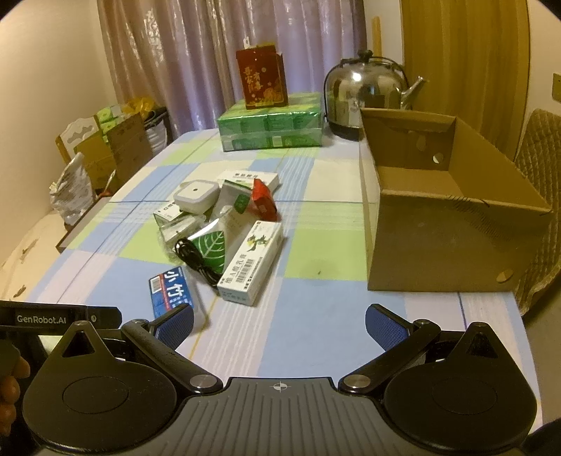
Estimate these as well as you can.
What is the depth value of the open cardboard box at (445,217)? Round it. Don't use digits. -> Eight inches
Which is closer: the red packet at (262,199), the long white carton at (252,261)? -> The long white carton
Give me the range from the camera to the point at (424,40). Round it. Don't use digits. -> Nineteen inches
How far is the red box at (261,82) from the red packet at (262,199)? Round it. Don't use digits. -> Fifteen inches
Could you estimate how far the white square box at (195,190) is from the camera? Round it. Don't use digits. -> Sixteen inches
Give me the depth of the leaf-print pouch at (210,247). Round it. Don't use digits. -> Thirteen inches
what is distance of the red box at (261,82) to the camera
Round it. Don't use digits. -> Twenty-two inches
